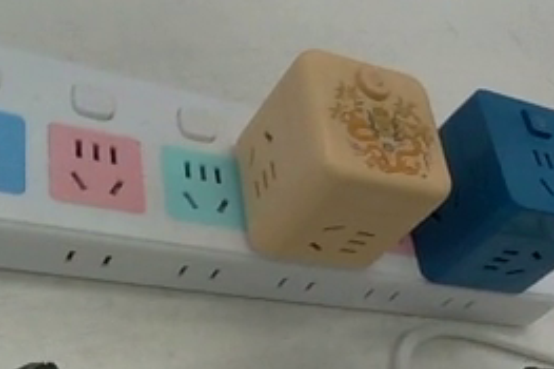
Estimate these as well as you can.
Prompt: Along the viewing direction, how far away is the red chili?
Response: Not in frame

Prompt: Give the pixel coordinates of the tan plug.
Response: (338, 152)

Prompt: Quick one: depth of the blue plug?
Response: Approximately 31.3 centimeters

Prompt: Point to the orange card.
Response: Orange card not visible

